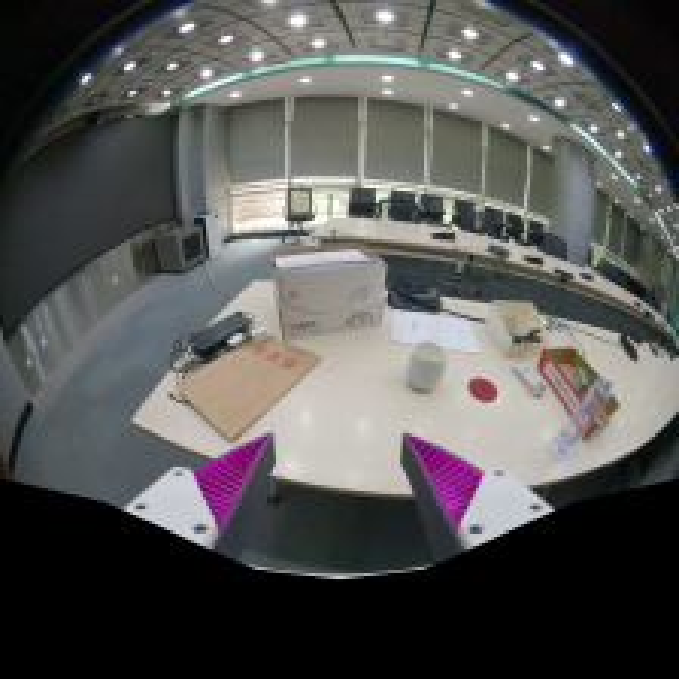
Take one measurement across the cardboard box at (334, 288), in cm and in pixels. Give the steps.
True span ≈ 31.9 cm
Endpoints: (276, 294), (384, 284)
Apparent span = √((384 − 276)² + (294 − 284)²) = 108 px
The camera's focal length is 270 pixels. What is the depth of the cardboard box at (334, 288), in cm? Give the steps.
Depth = focal length × true span / apparent span = 270 × 31.9 / 108 = 79.8 cm
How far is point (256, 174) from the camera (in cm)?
434.4
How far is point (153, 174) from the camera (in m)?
2.579
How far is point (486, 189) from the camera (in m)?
4.538
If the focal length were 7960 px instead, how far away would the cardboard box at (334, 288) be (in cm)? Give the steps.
Depth = focal length × true span / apparent span = 7960 × 31.9 / 108 = 2351.1 cm
